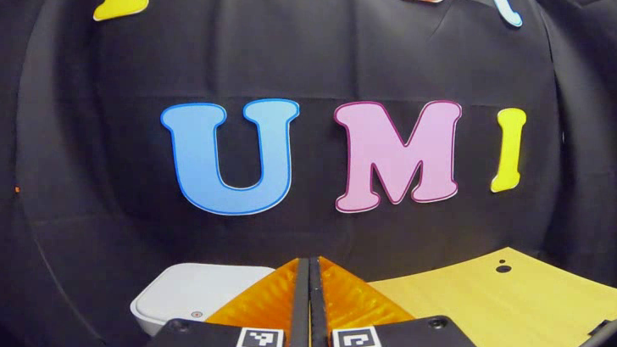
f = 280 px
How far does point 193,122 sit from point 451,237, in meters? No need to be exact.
I get 0.85 m.
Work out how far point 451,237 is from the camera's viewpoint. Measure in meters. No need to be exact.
Approximately 0.78 m.
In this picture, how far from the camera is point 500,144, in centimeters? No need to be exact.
Approximately 70 cm.
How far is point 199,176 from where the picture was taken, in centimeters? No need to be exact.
Depth: 64 cm.
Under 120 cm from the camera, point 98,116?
yes
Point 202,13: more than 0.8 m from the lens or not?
no
